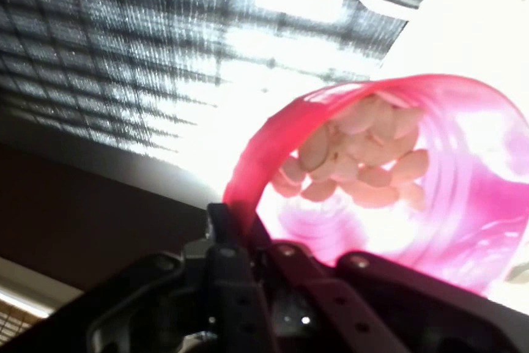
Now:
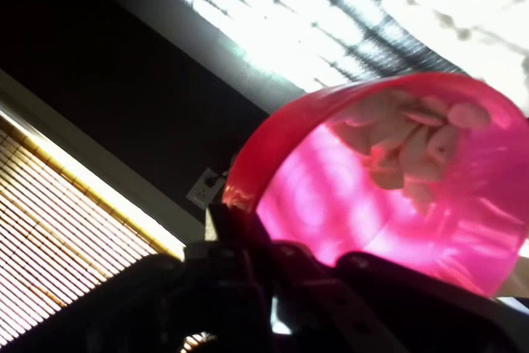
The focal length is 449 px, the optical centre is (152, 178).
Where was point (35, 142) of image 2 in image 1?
hidden
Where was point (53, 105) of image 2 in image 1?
[74, 284]
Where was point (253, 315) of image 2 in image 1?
on the gripper
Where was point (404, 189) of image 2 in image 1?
hidden
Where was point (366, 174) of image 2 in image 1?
hidden
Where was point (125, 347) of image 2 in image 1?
on the gripper
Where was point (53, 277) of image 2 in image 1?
out of view
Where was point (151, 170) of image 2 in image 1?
hidden
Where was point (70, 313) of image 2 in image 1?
on the gripper
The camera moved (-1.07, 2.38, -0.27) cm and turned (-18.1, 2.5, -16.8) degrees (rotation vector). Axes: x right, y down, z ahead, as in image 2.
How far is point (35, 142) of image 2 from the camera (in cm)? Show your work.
Same point in image 1: hidden, so can't triangulate
Depth by eye ≈ 133.5 cm
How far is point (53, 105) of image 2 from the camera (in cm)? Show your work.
Same point in image 1: (74, 284)
Lens distortion: small
Without the rotation = (74, 284) rotated by (18.1, -2.5, 16.8) degrees = (49, 113)
Shift in y = 113 - 105 = 8 px, too small to triangulate
Depth by eye ≈ 128.5 cm
